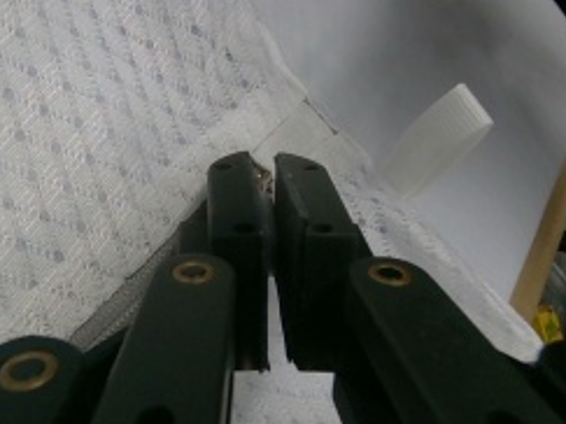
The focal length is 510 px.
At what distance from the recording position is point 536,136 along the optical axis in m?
0.211

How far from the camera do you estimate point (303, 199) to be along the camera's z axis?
9.2 centimetres

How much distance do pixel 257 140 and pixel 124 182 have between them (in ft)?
0.118

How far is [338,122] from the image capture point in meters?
0.147

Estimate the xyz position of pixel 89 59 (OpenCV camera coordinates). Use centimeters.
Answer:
(-4.2, -3.3, 10.6)

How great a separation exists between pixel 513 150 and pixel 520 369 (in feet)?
0.480

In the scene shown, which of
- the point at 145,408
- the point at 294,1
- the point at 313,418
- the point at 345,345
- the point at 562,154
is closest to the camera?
the point at 145,408

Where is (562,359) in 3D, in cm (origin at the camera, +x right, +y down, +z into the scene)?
(3.5, 1.9, 6.7)

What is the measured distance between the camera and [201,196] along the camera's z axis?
100mm

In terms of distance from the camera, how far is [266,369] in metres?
0.089

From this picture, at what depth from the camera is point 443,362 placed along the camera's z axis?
0.205 feet

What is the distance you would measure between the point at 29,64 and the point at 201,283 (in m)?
0.062

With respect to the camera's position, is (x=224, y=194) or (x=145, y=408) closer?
(x=145, y=408)

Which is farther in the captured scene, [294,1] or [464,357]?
[294,1]

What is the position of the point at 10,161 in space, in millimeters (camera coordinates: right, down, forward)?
(-53, -10, 93)

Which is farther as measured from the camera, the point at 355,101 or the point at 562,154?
the point at 562,154

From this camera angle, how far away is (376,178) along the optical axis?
0.454ft

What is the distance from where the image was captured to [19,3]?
0.098m

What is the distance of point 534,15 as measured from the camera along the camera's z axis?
0.802ft

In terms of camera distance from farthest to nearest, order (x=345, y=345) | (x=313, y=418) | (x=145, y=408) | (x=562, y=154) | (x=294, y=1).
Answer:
1. (x=562, y=154)
2. (x=294, y=1)
3. (x=313, y=418)
4. (x=345, y=345)
5. (x=145, y=408)

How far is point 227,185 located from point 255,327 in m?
0.027

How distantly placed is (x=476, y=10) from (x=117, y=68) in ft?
0.539

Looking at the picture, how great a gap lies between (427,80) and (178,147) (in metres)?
0.106
